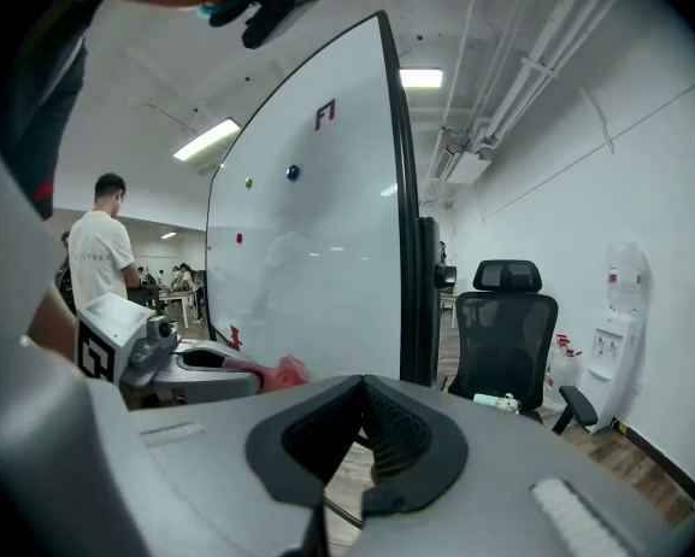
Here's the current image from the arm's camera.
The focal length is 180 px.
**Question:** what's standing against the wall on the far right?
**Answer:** a white water dispenser

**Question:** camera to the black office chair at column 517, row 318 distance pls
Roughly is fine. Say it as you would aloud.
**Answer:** Six hundred sixty-seven millimetres.

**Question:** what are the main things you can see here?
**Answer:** whiteboard, office chair, water dispenser, people, robot grippers

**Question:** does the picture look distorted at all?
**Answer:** yes, it has a wide fisheye look with dark corners and bent lines.

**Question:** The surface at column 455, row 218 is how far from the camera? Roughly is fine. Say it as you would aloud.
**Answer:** Four thousand eight hundred ninety-five millimetres.

